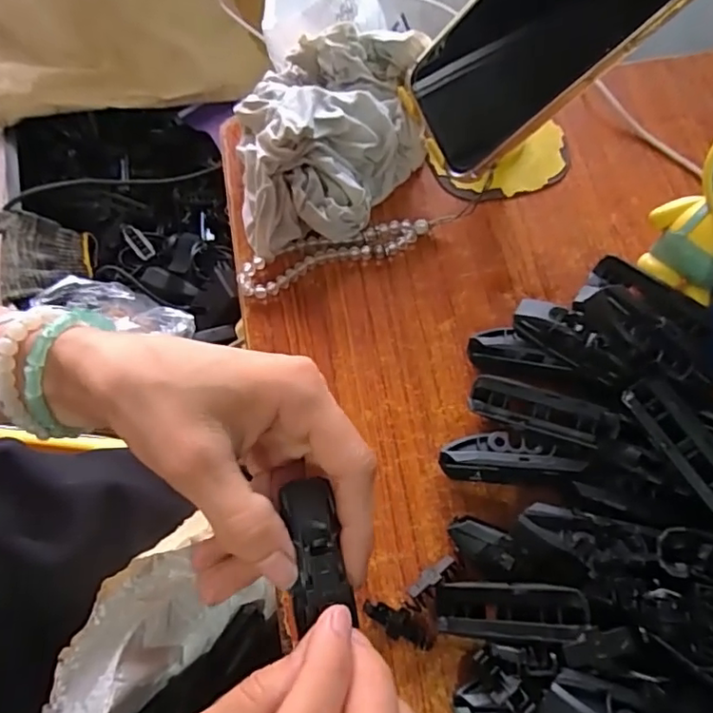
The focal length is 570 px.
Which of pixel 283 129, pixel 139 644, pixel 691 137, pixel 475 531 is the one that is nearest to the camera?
pixel 475 531

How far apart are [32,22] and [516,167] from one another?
2.385ft

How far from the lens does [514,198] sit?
35.7 centimetres

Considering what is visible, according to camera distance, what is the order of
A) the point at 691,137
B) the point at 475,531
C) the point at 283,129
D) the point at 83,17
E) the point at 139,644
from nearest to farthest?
1. the point at 475,531
2. the point at 283,129
3. the point at 139,644
4. the point at 691,137
5. the point at 83,17

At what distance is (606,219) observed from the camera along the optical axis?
1.157ft

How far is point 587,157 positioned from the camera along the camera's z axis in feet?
1.211

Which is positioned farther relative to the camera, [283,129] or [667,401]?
[283,129]

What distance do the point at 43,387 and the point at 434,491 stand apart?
0.185 m

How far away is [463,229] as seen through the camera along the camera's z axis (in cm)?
35.0

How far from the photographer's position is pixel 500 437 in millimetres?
283

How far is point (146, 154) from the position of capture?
0.824 meters

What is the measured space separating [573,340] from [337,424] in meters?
0.143

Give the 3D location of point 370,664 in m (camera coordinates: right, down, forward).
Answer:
(0.004, 0.095, 0.174)

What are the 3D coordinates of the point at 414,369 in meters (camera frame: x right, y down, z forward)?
(0.032, 0.007, 0.315)

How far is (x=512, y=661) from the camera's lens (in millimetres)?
230

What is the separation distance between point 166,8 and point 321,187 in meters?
0.589

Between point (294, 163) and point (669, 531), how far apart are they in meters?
0.260

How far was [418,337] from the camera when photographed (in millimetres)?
323

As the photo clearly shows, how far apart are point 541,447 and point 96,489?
0.913 feet

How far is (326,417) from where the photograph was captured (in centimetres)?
20.1

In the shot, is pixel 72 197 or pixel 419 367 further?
pixel 72 197

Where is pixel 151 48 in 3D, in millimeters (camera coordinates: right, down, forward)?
(-266, -401, 768)
